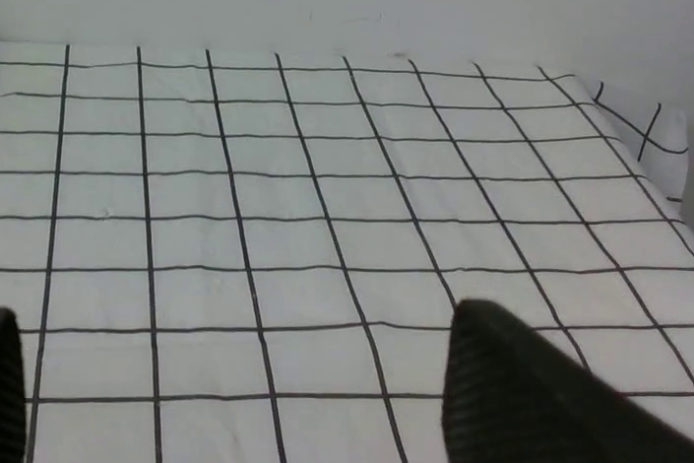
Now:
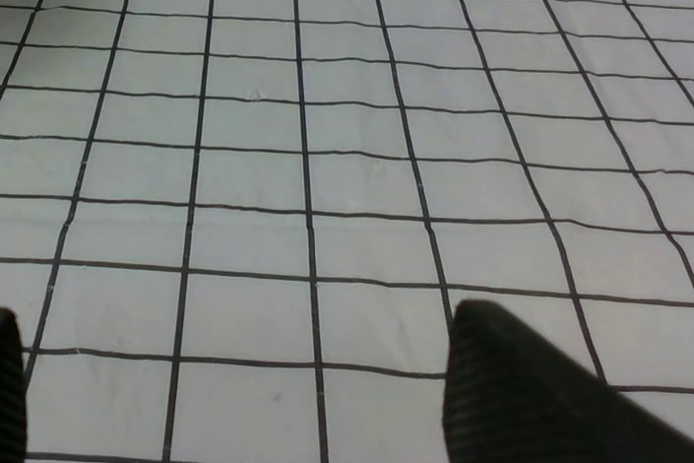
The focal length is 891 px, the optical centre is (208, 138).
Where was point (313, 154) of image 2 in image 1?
[158, 270]
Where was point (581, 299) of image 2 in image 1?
[391, 399]
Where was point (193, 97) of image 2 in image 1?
[44, 217]
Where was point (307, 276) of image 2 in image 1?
[151, 396]
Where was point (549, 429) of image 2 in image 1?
on the gripper
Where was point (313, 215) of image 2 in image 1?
[157, 333]
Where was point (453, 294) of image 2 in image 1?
[281, 402]
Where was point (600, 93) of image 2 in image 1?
[410, 195]
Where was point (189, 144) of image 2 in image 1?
[41, 267]
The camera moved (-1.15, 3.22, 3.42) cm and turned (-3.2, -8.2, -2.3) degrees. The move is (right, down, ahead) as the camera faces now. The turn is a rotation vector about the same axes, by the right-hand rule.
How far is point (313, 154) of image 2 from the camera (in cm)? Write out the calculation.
Same point in image 1: (158, 270)
Lens distortion: small
Corrected for the turn = (158, 270) rotated by (3.2, 8.2, 2.3) degrees = (281, 220)
Disparity in y = 220 - 154 = 66 px
Pixels from centre = 220 - 138 = 82 px
Depth = (focal length · move down - pixels from centre · move ahead) / disparity = (891 · 3.22 - 82 · 3.42) / 66 = (2869.02 - 280.44) / 66 = 2588.58 / 66 = 39.2 cm
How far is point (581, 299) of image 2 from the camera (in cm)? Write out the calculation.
Same point in image 1: (391, 399)
Lens distortion: small
Corrected for the turn = (391, 399) rotated by (3.2, 8.2, 2.3) degrees = (515, 365)
Disparity in x = 515 - 581 = -66 px
Pixels from centre = 515 - 208 = 307 px
Depth = (focal length · move right - pixels from centre · move ahead) / disparity = (891 · (-1.15) - 307 · 3.42) / (-66) = (-1024.65 - 1049.94) / (-66) = -2074.59 / (-66) = 31.4 cm
